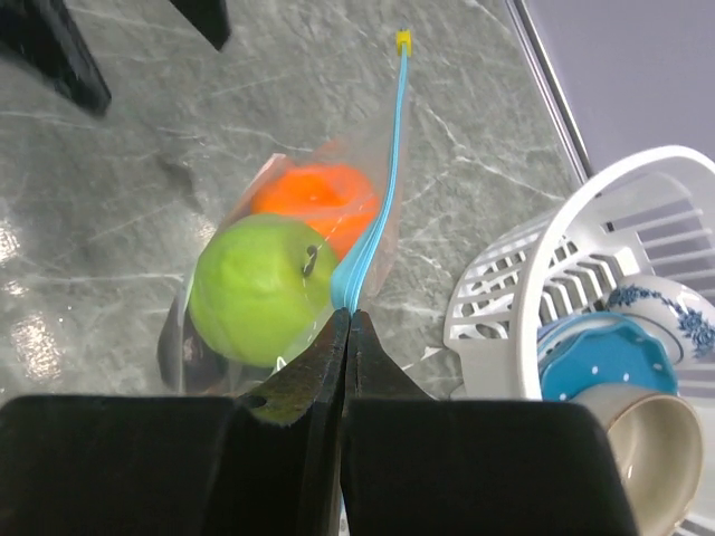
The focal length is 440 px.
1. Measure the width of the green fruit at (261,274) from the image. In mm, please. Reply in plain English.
Approximately 64 millimetres.
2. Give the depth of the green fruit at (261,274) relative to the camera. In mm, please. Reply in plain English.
201 millimetres from the camera.
